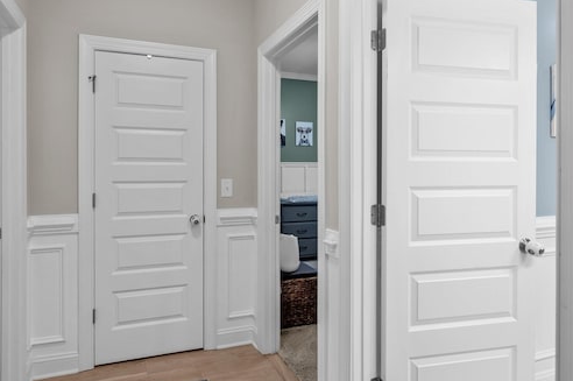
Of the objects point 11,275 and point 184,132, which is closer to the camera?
point 11,275

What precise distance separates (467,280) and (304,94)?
13.7 feet

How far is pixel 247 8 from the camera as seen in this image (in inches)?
108

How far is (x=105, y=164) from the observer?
2.39m

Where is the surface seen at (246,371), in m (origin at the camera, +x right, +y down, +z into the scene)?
(-0.26, 1.12, 2.45)

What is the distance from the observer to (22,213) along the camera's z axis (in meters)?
2.04

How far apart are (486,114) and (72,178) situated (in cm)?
229

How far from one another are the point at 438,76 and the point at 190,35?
5.59 ft

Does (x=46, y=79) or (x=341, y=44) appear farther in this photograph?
(x=46, y=79)

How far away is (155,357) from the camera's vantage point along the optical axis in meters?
2.58

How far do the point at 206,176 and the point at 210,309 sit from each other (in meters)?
0.93

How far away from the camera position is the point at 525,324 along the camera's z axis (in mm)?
1865

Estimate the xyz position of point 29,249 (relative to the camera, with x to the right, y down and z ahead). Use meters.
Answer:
(-1.53, 0.35, 2.20)

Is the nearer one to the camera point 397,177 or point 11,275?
point 397,177

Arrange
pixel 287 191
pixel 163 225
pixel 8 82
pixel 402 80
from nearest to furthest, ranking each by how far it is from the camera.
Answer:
pixel 402 80, pixel 8 82, pixel 163 225, pixel 287 191

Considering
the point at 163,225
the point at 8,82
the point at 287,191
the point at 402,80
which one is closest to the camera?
the point at 402,80

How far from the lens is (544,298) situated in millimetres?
2272

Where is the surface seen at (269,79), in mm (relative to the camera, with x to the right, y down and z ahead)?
(-119, -758, 2598)

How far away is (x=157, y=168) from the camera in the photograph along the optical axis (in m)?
2.52

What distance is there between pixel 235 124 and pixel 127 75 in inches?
31.4

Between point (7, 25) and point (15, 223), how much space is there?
3.49 ft

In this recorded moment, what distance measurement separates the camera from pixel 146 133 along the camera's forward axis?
97.4 inches

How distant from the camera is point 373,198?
167cm
